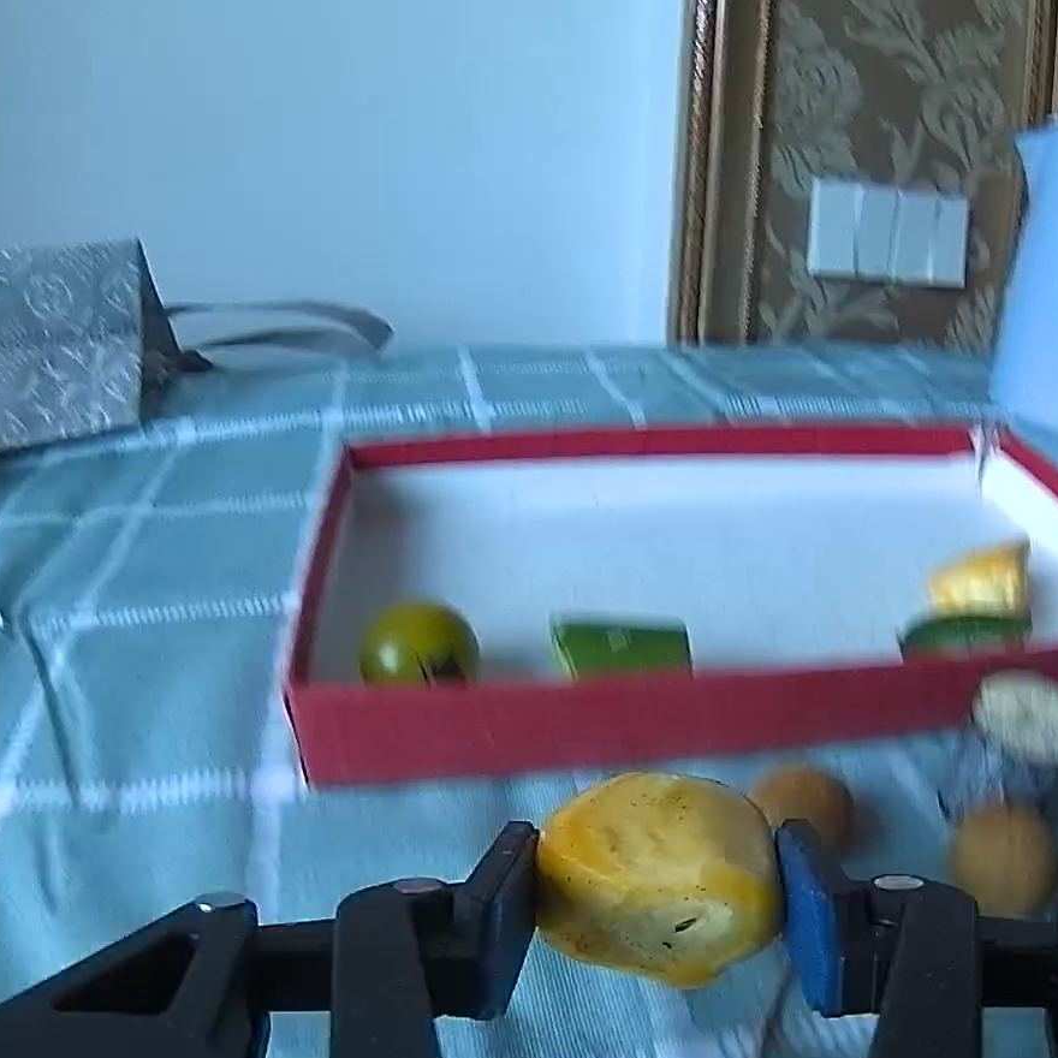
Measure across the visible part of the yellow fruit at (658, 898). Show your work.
Real size ≈ 3.2 cm
Endpoints: (658, 773), (658, 980)
Apparent size = 980 − 773 = 207 px
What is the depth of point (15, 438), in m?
0.424
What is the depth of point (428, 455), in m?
0.373
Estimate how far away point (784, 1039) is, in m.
0.172
